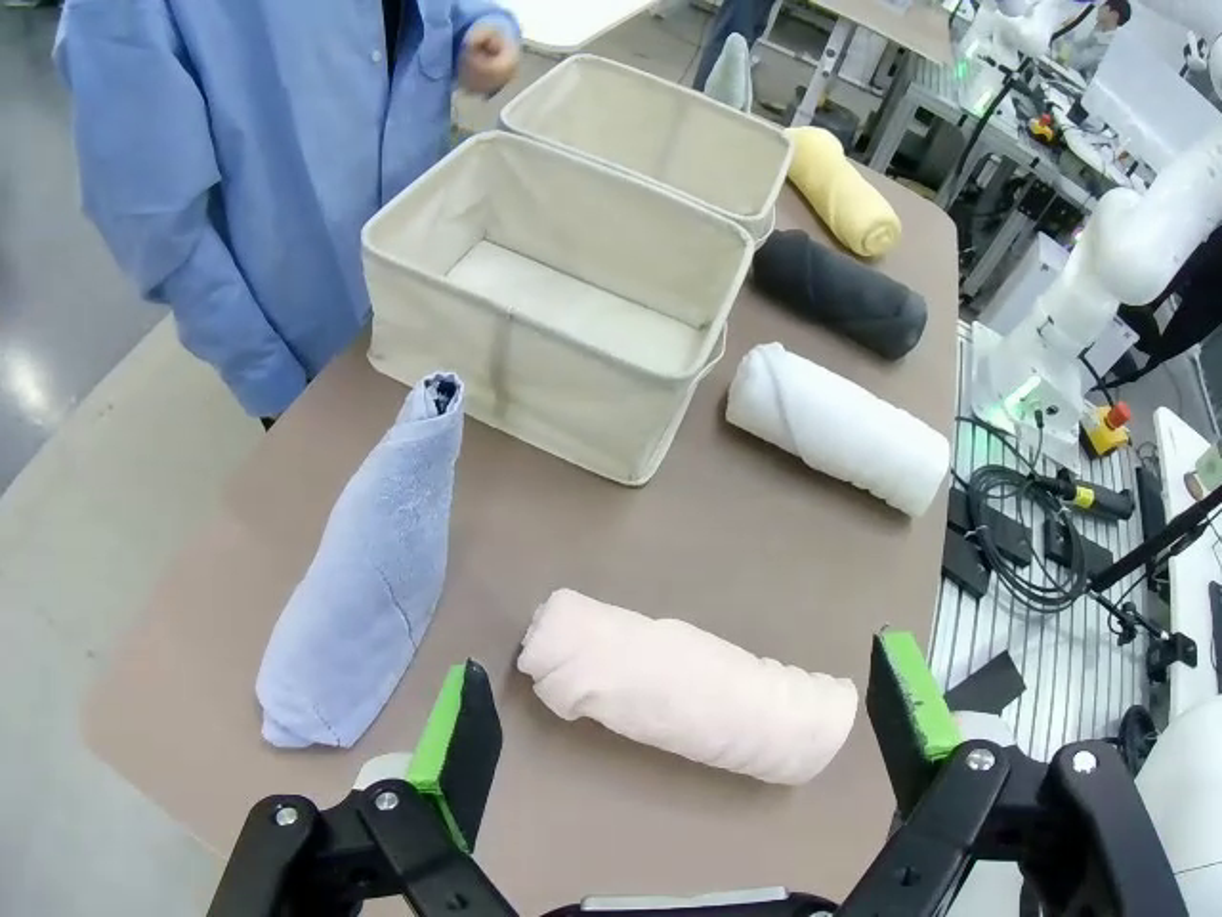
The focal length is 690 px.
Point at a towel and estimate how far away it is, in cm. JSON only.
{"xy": [669, 686], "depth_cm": 42.1}
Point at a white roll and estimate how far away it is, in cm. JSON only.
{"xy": [854, 438], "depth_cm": 58.7}
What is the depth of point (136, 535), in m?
1.32
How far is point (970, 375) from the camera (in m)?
1.02
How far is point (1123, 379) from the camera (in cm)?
205.5
